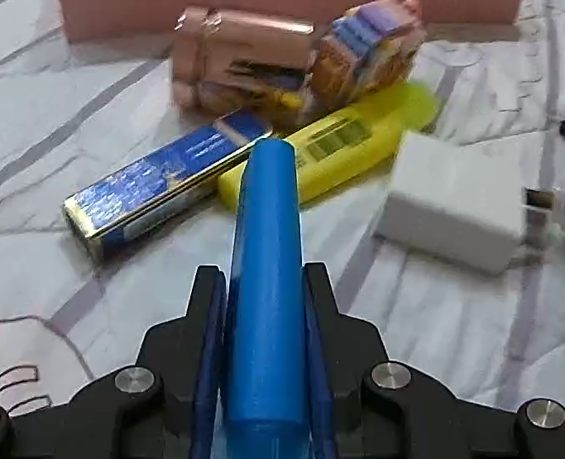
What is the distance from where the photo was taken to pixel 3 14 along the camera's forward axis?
0.24 meters

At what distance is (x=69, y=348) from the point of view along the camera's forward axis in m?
0.13

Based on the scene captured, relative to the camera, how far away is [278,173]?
12.5cm

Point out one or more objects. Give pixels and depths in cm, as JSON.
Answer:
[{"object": "white rectangular plastic charger", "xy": [457, 204], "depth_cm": 15.7}]

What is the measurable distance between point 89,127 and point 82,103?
0.02m

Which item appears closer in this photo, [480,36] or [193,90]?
[193,90]

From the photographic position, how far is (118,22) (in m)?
0.23

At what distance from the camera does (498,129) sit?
0.703 ft

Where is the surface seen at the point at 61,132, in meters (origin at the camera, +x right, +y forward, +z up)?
(-0.088, 0.186, 0.037)

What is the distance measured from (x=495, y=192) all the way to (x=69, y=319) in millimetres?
141

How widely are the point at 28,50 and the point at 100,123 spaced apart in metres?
0.08

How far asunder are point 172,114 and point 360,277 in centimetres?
10.2

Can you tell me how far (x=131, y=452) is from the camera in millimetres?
68

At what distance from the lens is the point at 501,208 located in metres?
0.16

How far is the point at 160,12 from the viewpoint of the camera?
233mm

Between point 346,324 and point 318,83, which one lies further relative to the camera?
point 318,83

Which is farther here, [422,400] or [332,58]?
[332,58]

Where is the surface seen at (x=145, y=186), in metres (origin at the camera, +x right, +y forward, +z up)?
(-0.044, 0.159, 0.013)
